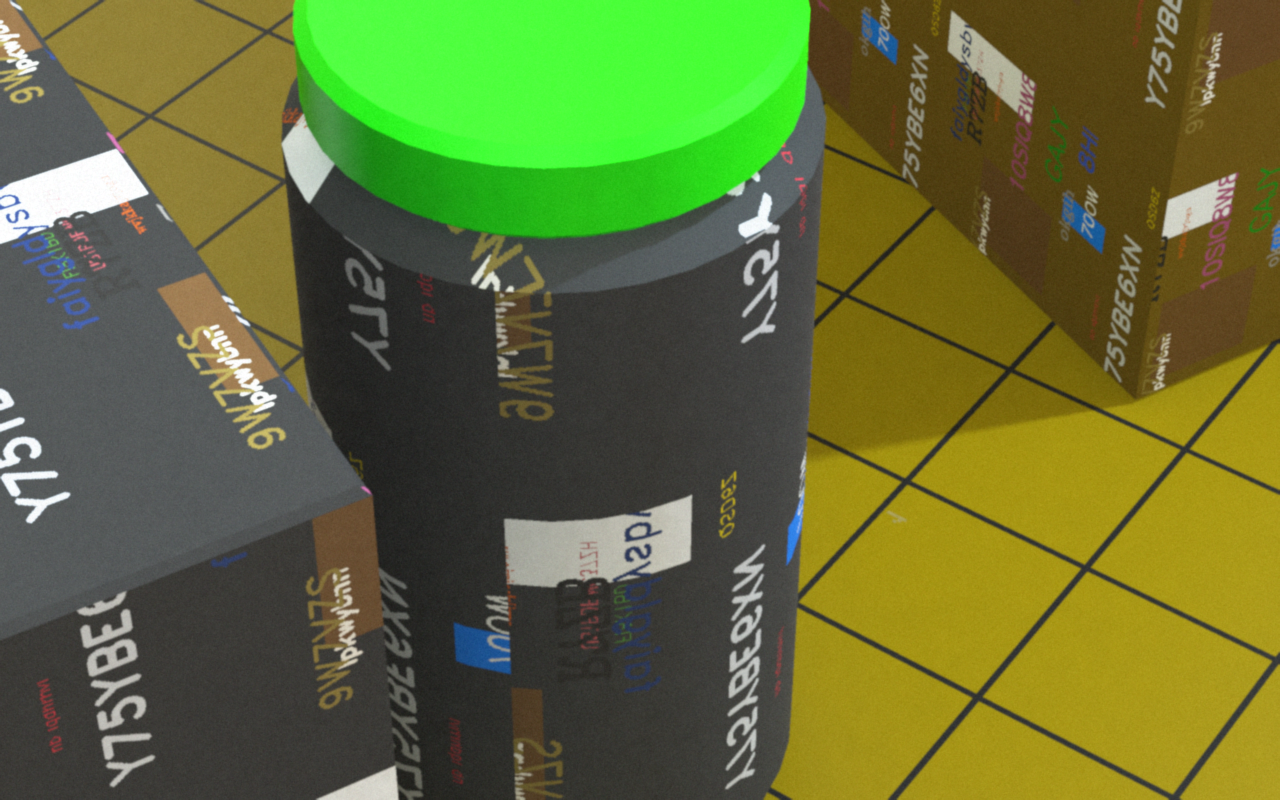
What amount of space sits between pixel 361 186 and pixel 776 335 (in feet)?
0.200

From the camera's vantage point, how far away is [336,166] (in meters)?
0.379

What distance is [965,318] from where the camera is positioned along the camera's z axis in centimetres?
56.0

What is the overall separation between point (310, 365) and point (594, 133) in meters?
0.070

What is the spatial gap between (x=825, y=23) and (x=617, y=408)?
0.233m

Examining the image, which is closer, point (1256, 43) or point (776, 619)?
point (776, 619)

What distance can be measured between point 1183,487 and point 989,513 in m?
0.037

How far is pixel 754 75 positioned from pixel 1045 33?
0.558 feet

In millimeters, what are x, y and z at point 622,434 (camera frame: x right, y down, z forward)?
(-2, 5, 386)

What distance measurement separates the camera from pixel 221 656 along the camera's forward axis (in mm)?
230

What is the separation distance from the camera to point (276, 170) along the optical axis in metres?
0.593

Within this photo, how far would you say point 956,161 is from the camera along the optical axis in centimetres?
57.0

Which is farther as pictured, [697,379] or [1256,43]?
[1256,43]

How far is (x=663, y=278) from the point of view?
36.9cm

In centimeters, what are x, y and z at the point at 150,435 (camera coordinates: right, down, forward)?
(-3.9, 0.3, 23.1)

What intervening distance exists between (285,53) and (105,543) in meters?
0.412

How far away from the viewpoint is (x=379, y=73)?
0.368 meters

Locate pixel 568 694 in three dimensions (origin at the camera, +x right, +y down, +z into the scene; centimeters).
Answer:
(-1.0, 4.3, 42.0)

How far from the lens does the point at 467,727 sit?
0.429m

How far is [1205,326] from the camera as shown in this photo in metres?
0.539

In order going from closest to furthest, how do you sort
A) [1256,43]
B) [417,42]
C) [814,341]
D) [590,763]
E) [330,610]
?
[330,610], [417,42], [590,763], [1256,43], [814,341]

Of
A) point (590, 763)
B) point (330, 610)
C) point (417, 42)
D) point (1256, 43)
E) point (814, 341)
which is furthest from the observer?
point (814, 341)
